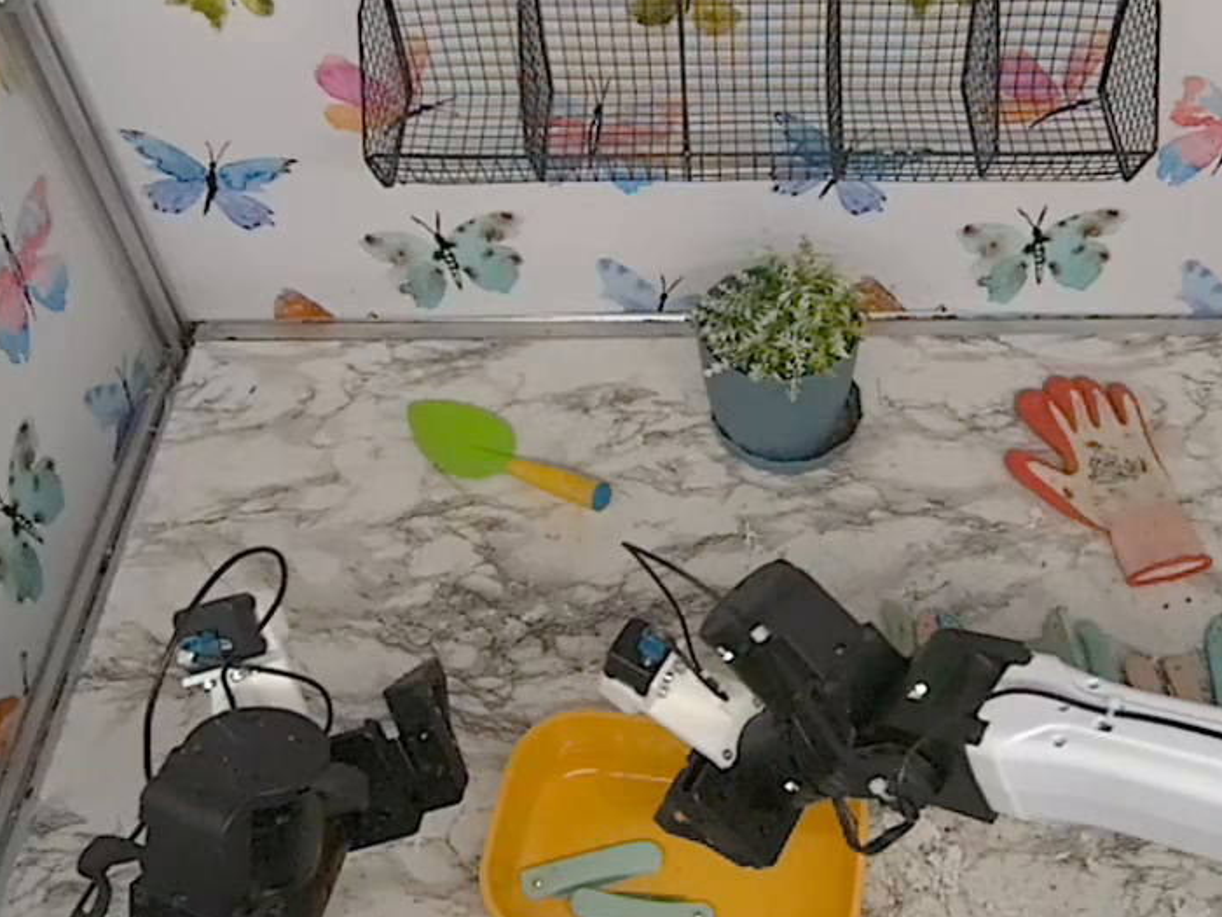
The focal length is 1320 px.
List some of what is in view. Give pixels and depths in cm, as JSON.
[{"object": "red and pink glove", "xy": [1119, 482], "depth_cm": 110.3}, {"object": "potted green plant", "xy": [786, 330], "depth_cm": 101.4}, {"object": "green toy garden trowel", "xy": [458, 435], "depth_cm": 115.8}]
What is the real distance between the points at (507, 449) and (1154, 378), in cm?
59.0
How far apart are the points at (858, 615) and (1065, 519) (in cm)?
20.1
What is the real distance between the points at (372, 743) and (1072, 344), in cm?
80.9
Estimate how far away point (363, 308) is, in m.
1.265
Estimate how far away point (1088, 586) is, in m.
1.059
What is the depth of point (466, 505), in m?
1.107
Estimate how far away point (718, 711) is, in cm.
74.6
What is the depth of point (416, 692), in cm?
65.2
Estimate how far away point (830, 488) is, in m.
1.120
